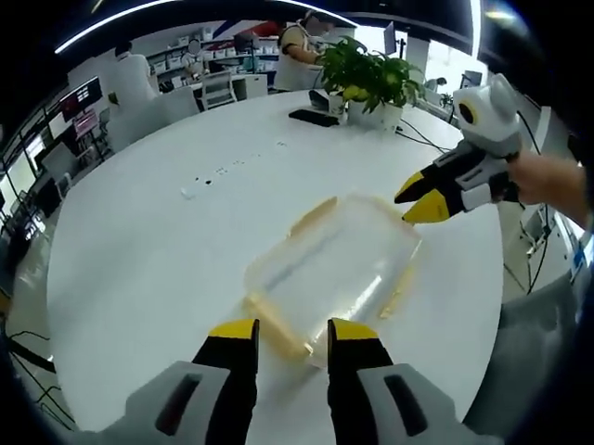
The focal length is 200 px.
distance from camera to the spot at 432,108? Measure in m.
2.00 m.
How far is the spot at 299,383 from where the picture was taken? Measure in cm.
15 cm.
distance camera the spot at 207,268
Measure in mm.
228 mm.
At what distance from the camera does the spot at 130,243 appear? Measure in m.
0.24 m.
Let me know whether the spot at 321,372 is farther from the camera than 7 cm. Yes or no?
Yes.
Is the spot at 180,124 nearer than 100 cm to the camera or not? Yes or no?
Yes.
